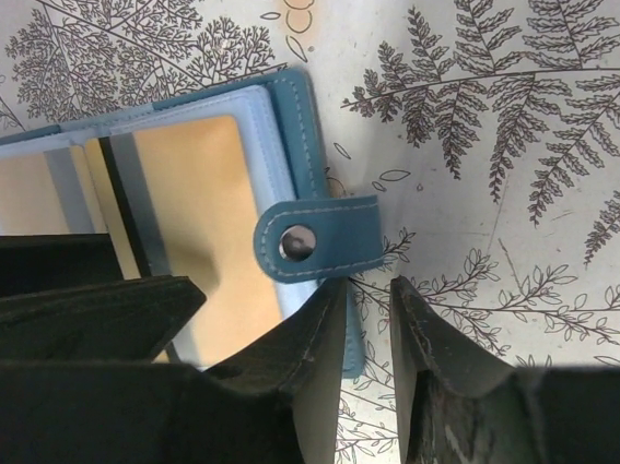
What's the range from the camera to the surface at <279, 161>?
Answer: The depth is 143 millimeters.
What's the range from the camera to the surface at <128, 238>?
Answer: The depth is 177 millimeters.
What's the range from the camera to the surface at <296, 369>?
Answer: The depth is 77 millimeters.
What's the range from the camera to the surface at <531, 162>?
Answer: The depth is 122 millimeters.
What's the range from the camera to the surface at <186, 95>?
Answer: The depth is 159 millimeters.
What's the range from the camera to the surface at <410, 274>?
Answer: The depth is 147 millimeters.
